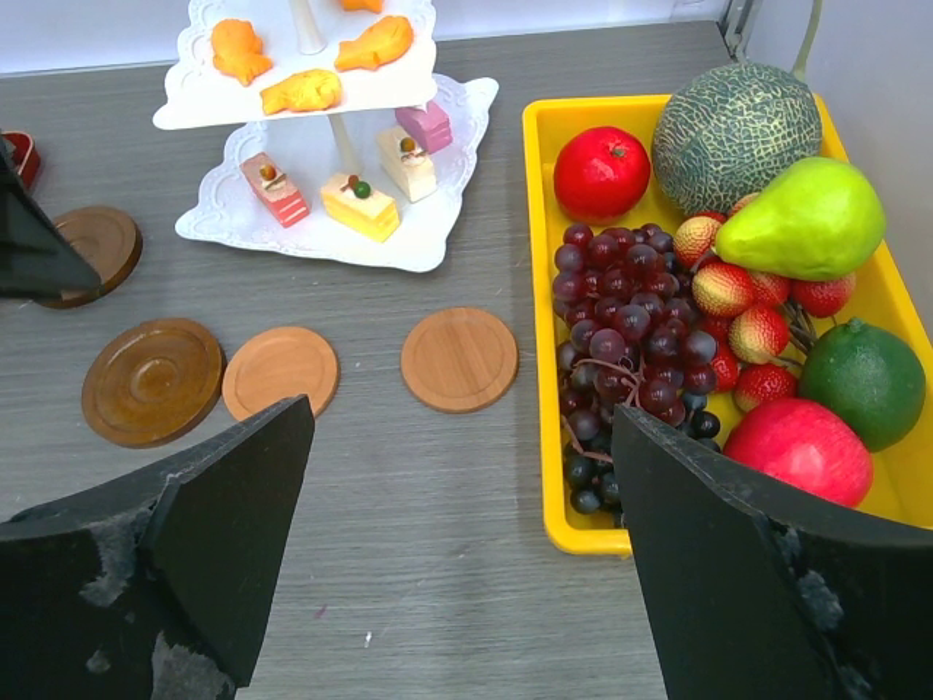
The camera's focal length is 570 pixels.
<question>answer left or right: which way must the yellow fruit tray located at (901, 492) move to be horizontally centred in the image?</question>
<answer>Left.</answer>
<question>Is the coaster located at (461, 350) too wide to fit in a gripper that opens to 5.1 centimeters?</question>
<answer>Yes.</answer>
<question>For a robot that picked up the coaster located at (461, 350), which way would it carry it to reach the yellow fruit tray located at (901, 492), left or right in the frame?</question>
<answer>Right.</answer>
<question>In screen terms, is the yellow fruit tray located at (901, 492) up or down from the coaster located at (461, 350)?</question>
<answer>Down.</answer>
